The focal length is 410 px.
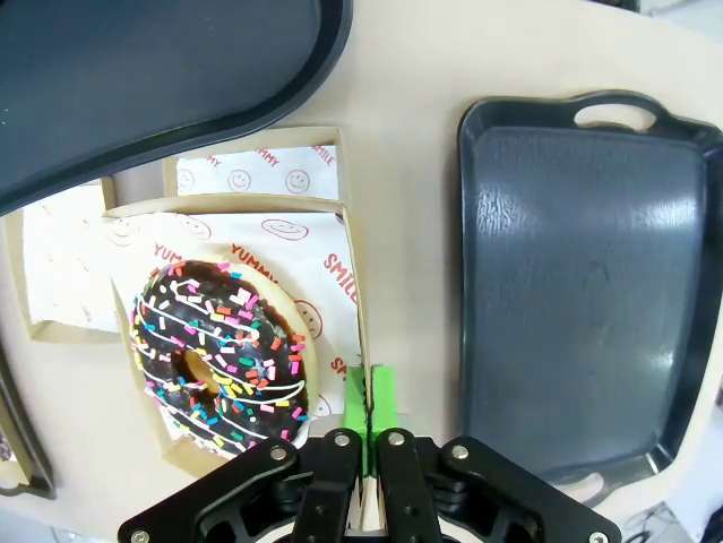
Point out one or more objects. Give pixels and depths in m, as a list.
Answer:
- brown paper-lined box (340,242): 0.142 m
- dark sprinkled donut (220,356): 0.154 m
- empty black tray (587,284): 0.315 m

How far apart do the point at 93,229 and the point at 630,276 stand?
0.477 metres

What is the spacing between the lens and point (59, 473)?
0.381m

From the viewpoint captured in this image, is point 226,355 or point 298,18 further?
point 298,18

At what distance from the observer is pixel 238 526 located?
82 millimetres

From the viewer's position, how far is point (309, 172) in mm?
296

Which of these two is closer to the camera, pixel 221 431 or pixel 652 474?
pixel 221 431

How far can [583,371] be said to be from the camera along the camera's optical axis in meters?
0.336

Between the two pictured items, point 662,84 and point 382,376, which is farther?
point 662,84

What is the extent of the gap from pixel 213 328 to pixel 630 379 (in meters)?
0.390

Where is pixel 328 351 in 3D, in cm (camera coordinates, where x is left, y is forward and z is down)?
(1.3, 15.9, 3.1)

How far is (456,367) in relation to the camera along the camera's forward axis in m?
0.339

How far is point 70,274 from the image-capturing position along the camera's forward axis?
314 millimetres

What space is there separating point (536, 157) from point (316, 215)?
22.4 centimetres

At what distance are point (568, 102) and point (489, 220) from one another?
0.362ft

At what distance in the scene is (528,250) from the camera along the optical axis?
0.307m

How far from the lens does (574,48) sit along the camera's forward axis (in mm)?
270

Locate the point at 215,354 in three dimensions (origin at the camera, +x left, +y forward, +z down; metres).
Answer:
(0.058, 0.154, 0.033)
